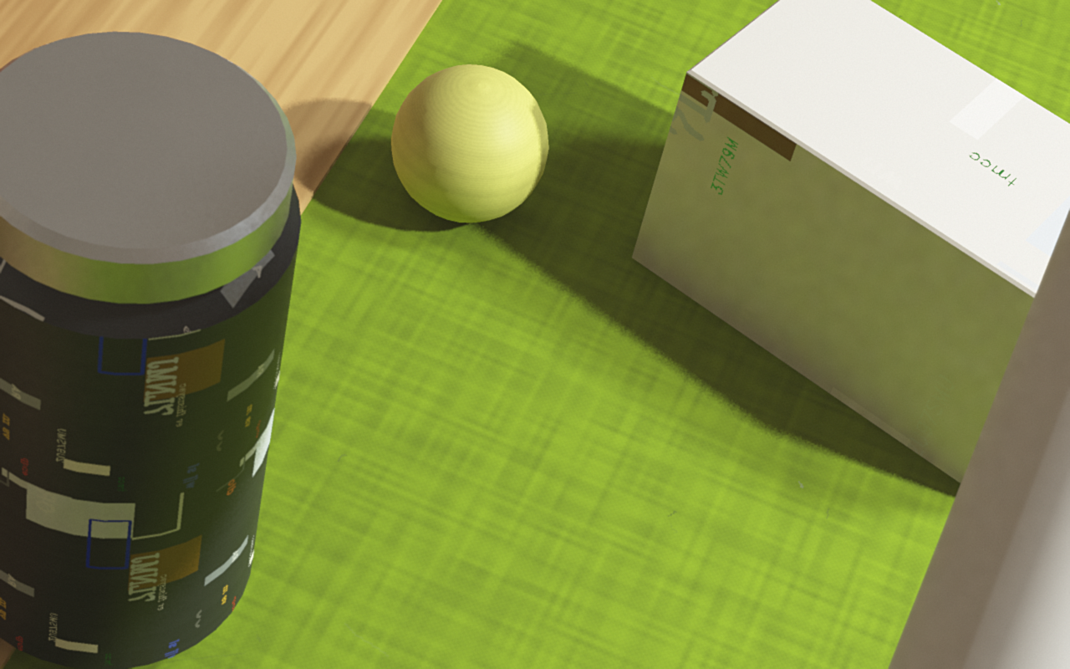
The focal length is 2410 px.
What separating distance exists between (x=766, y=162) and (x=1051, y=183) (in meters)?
0.072

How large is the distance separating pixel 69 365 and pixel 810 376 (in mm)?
245

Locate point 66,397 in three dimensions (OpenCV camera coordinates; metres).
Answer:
(-0.092, 0.012, 0.473)

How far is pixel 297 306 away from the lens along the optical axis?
636 millimetres

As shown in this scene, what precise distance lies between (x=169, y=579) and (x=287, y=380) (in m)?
0.105

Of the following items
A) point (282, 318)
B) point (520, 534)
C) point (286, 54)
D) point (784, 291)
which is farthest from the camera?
point (286, 54)

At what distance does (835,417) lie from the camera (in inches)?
25.30

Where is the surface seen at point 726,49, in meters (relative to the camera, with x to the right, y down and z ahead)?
(0.049, -0.074, 0.624)

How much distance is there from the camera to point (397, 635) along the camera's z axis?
572mm

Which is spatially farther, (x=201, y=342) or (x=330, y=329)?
(x=330, y=329)

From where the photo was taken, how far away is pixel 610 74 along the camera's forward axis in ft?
2.359

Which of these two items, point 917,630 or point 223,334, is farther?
point 223,334

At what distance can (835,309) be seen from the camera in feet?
2.063

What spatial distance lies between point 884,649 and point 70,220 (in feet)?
0.806

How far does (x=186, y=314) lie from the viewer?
463 mm

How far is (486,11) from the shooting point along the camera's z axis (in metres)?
0.728

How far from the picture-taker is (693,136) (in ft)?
2.060
